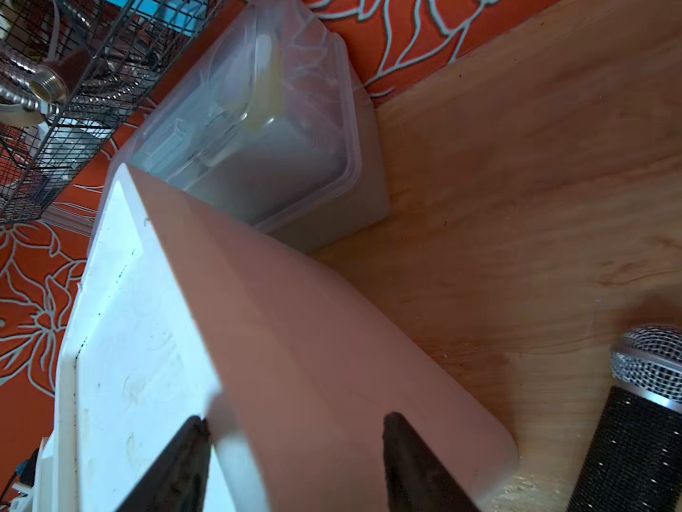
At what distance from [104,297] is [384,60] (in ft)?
1.41

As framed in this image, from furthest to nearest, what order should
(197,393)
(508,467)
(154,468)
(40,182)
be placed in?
(40,182) → (508,467) → (197,393) → (154,468)

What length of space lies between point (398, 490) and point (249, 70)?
0.33 m

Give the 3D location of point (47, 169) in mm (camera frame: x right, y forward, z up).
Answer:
(-365, 346, 100)

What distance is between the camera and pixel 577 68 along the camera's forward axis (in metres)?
0.35

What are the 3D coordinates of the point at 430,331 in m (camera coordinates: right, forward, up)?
(0.089, 0.349, -0.073)

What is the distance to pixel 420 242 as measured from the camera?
384mm

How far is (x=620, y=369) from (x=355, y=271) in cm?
25.1

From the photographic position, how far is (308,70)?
319 mm

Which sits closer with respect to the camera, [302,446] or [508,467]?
[302,446]

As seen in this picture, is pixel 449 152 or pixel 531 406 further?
pixel 449 152

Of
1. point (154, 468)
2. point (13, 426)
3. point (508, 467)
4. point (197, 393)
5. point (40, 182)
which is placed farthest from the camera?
point (13, 426)

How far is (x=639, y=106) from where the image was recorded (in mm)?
310

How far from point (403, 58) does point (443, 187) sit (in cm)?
18.6

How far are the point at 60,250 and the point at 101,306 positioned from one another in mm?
703

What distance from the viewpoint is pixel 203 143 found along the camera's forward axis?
0.31 metres

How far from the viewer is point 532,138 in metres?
0.35

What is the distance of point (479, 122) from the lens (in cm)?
38.6

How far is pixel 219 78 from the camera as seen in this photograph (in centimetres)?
33.3

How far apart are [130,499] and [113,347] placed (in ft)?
0.67

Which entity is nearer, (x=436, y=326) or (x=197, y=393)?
(x=197, y=393)

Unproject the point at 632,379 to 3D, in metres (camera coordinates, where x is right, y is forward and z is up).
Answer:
(0.184, 0.236, -0.074)

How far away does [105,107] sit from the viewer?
0.28 metres
